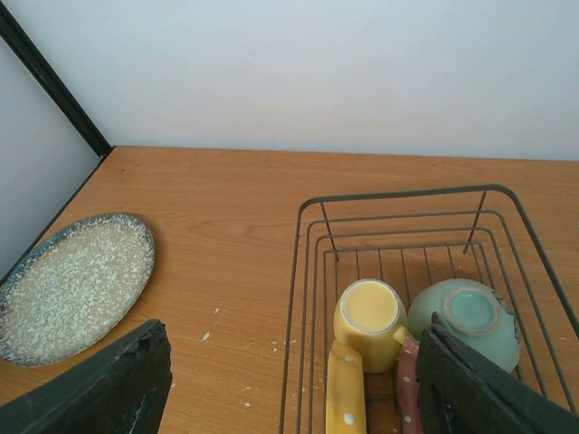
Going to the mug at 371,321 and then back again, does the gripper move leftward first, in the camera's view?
no
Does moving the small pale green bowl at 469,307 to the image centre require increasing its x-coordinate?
no
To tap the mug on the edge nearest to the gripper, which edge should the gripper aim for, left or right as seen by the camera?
left
